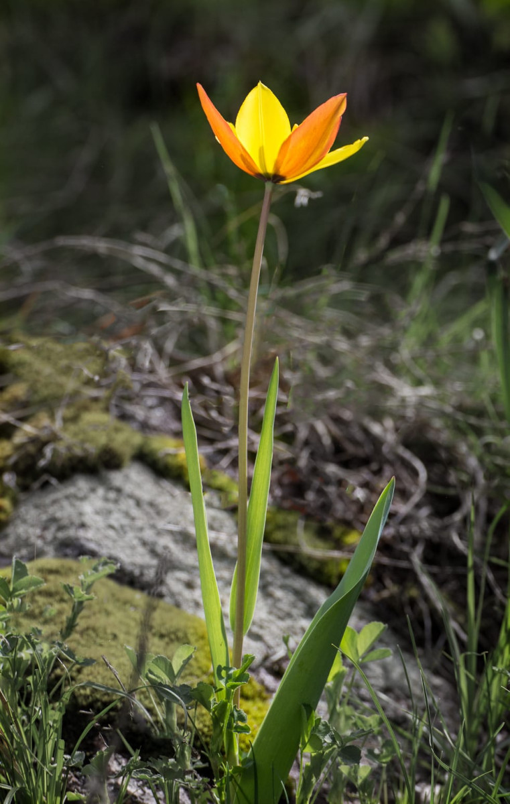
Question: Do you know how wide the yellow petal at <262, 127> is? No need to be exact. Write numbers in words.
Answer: Twenty-one millimetres

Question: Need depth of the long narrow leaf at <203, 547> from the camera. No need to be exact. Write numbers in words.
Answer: Four hundred millimetres

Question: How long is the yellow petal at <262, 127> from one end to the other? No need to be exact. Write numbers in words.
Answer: Thirty-six millimetres

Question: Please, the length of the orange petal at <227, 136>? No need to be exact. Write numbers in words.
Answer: Forty-one millimetres

